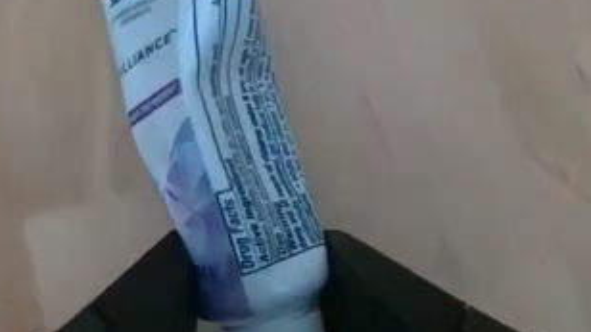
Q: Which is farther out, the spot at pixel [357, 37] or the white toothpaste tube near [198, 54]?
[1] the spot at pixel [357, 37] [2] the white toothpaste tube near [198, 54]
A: 1
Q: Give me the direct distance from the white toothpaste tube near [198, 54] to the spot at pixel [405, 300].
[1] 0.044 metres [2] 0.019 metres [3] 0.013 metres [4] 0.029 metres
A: 1
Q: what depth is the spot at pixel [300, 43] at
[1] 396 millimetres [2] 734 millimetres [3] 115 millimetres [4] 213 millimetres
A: 3
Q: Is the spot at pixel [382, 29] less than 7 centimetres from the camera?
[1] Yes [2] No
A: 2
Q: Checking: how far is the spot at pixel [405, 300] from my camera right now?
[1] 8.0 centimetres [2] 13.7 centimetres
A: 1
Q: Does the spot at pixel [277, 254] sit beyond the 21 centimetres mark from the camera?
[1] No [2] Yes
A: 1
